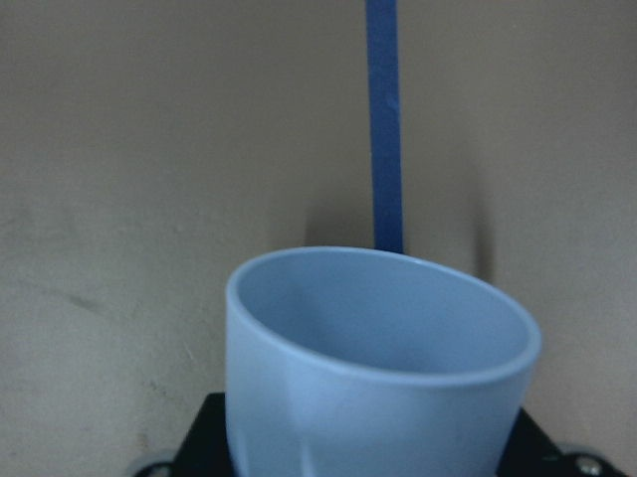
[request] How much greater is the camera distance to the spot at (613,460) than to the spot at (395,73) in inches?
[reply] 1.0
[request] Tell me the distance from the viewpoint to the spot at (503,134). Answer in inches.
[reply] 6.2
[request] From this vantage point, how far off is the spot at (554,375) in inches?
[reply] 6.8
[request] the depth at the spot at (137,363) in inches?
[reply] 6.7
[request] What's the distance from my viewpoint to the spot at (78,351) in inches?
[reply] 6.7
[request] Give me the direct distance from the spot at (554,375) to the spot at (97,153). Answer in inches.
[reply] 7.2
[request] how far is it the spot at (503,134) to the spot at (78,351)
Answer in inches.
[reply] 6.7
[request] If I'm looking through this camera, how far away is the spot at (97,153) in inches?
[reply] 6.2
